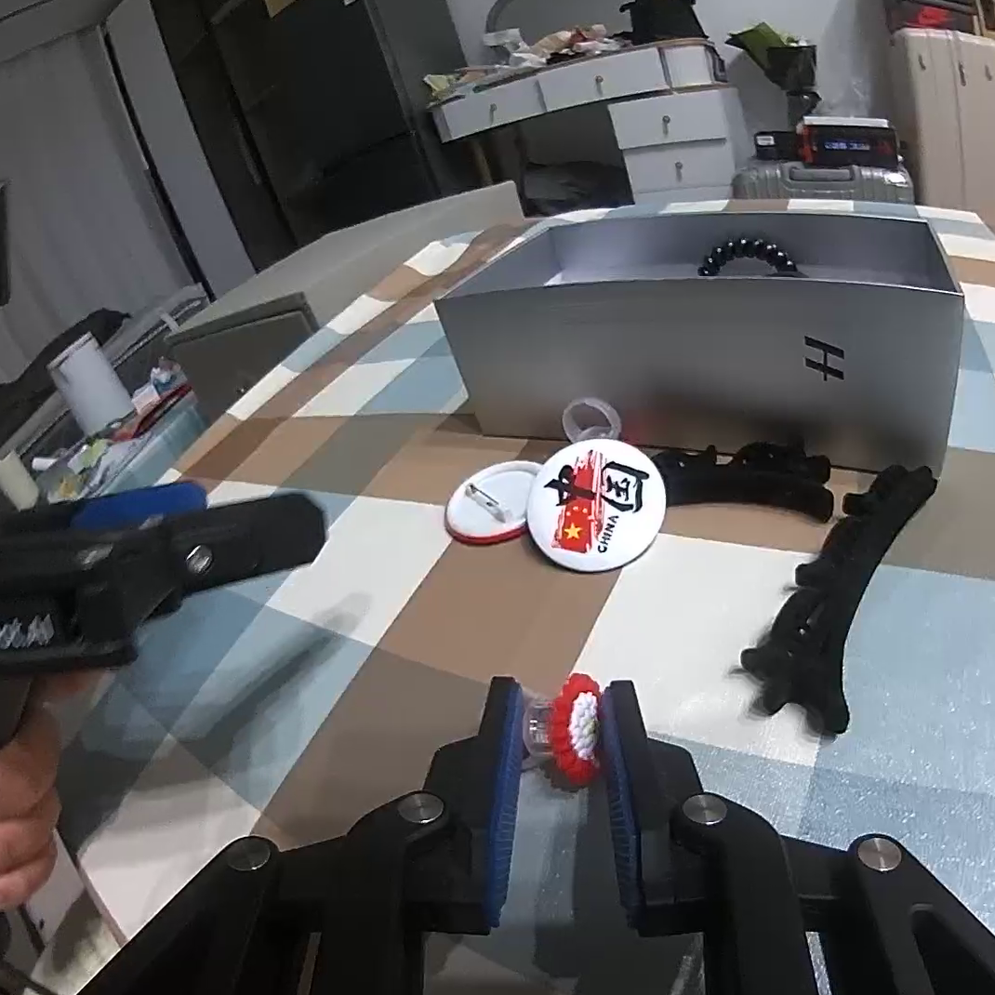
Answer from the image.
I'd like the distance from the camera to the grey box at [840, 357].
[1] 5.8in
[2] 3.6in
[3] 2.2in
[1]
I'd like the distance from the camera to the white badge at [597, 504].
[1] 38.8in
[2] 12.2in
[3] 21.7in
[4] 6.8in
[4]
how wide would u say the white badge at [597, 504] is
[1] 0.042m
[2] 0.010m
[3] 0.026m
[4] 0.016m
[1]
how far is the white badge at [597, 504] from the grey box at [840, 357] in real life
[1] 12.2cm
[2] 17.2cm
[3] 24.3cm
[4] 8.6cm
[4]
